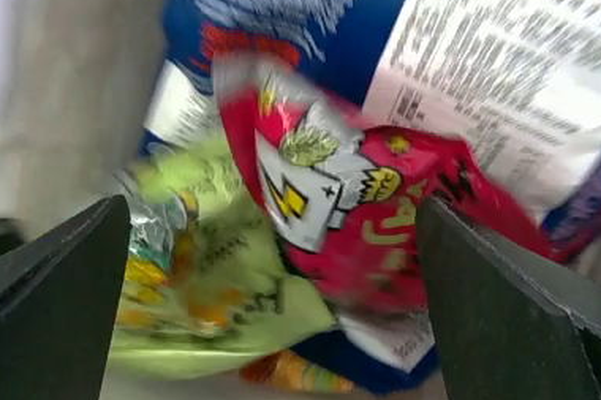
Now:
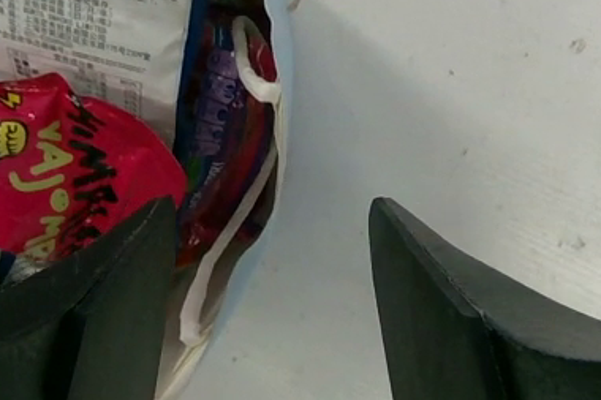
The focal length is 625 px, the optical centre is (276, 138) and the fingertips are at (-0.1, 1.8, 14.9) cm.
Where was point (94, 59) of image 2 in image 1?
[504, 119]
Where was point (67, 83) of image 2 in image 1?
[467, 144]
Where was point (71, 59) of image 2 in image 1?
[476, 113]
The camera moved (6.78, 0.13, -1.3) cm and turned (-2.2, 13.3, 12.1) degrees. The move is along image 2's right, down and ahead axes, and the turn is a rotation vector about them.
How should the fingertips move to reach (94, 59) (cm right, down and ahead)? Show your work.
Same point in image 1: (504, 119)
Lens distortion: small
Without the rotation = (504, 119) rotated by (2.2, -13.3, -12.1) degrees = (340, 66)
Disparity in x = 340 - 94 = 246 px
Pixels from centre = 340 - 276 = 64 px
Depth = (focal length * move right - pixels from centre * move ahead) / disparity = (625 * 6.78 - 64 * (-1.3)) / 246 = (4237.5 - (-83.2)) / 246 = 4320.7 / 246 = 17.6 cm
Right of the camera = (x - centre x) * depth / focal length = (94 - 276) * 17.6 / 625 = -5.1 cm
Down from the camera = (y - centre y) * depth / focal length = (59 - 138) * 17.6 / 625 = -2.2 cm
From the fingertips = (right, down, depth) - fingertips = (-5.1, -2.2, 17.6) - (-0.1, 1.8, 14.9) = (-5.0, -4.0, 2.7) cm
Would closing now pinch that exact spot? no
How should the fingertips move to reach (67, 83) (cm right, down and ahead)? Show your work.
Same point in image 1: (467, 144)
Lens distortion: small
Without the rotation = (467, 144) rotated by (2.2, -13.3, -12.1) degrees = (312, 97)
Disparity in x = 312 - 67 = 245 px
Pixels from centre = 312 - 276 = 36 px
Depth = (focal length * move right - pixels from centre * move ahead) / disparity = (625 * 6.78 - 36 * (-1.3)) / 245 = (4237.5 - (-46.8)) / 245 = 4284.3 / 245 = 17.5 cm
Right of the camera = (x - centre x) * depth / focal length = (67 - 276) * 17.5 / 625 = -5.9 cm
Down from the camera = (y - centre y) * depth / focal length = (83 - 138) * 17.5 / 625 = -1.5 cm
From the fingertips = (right, down, depth) - fingertips = (-5.9, -1.5, 17.5) - (-0.1, 1.8, 14.9) = (-5.8, -3.3, 2.6) cm
Would closing now pinch that exact spot? no
